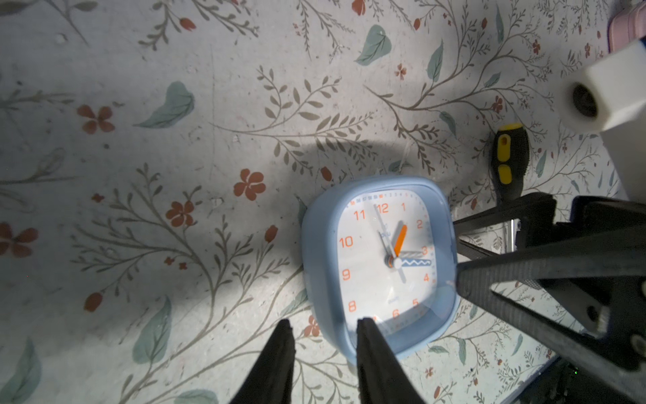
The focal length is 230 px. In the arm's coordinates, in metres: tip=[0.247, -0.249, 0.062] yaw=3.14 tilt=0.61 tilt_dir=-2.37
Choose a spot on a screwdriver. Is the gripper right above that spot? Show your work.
Screwdriver: pixel (509, 165)
Where the gripper would land: (287, 287)
Offset right in the image ~ 0.200 m
Offset up in the image ~ 0.073 m
Image right, in the arm's axes = (cos(yaw), sin(yaw)) = (cos(3.14), sin(3.14)) = (-1.000, 0.002)
Image up, in the arm's axes = (-sin(yaw), cos(yaw)) = (-0.002, -1.000)
Move = offset right * image right + offset up * image up = 0.200 * (-1.000, 0.002) + 0.073 * (-0.002, -1.000) = (-0.200, -0.073) m
New position = tip + move = (0.247, -0.249) + (-0.200, -0.073) = (0.047, -0.322) m
Length of the move = sqrt((-0.200)**2 + (-0.073)**2) = 0.213 m
Lined up (within 0.02 m)? 0.213 >= 0.02, so no
